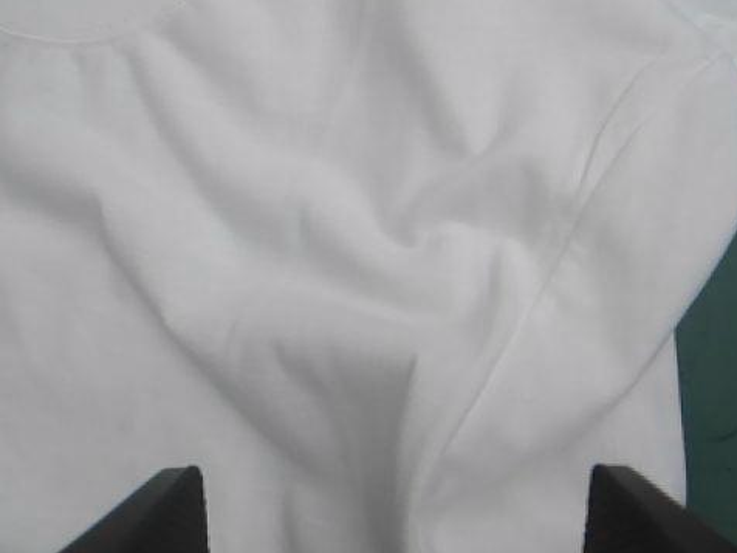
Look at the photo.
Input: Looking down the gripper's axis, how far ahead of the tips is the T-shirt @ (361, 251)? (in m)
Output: It's 0.150 metres.
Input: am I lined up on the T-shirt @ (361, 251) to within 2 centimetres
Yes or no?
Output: yes
